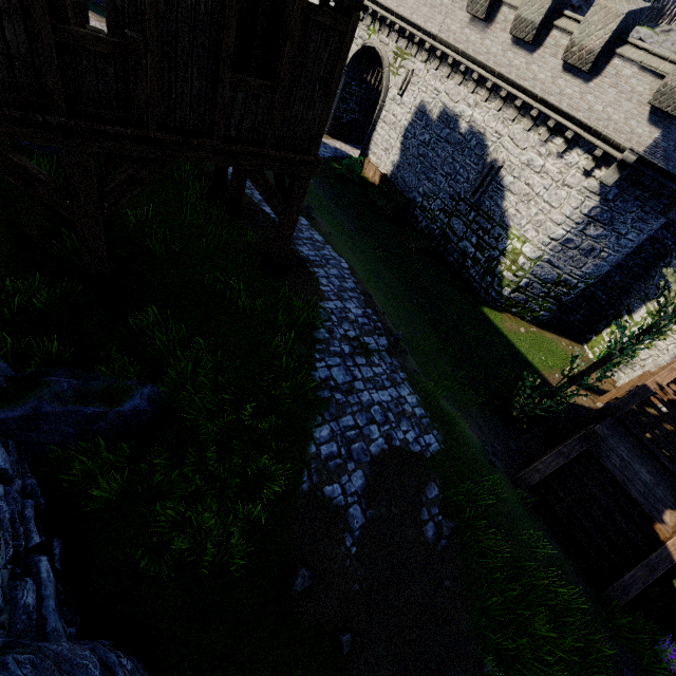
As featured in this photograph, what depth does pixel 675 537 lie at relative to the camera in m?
8.64

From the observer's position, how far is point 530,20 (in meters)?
14.2

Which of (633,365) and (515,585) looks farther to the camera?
(633,365)

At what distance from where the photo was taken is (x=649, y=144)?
40.9ft

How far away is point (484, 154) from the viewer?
1769 cm

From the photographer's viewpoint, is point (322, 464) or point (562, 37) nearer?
point (322, 464)

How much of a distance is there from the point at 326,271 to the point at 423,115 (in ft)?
52.6

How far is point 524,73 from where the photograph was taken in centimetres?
1516

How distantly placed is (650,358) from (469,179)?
1299 cm

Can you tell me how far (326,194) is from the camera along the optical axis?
1984 centimetres

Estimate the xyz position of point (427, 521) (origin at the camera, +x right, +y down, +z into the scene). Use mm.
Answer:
(1727, 3545, 6539)

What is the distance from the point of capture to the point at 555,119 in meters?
14.6

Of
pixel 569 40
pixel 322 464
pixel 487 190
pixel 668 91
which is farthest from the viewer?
pixel 487 190

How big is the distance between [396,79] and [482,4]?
630cm

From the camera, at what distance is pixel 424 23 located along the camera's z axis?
1852cm

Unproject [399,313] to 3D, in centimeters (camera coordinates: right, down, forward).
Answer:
(250, -100, 1365)

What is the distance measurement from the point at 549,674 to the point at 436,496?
3.53m

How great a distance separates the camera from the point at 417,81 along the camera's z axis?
2000cm

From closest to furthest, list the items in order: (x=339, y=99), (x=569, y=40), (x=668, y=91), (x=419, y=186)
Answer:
(x=668, y=91) → (x=569, y=40) → (x=419, y=186) → (x=339, y=99)

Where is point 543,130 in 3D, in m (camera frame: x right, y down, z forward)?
(9.35, -9.45, 15.39)

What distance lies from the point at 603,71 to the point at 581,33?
1.67 meters

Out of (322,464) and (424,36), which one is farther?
(424,36)

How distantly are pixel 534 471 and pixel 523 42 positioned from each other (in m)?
17.9
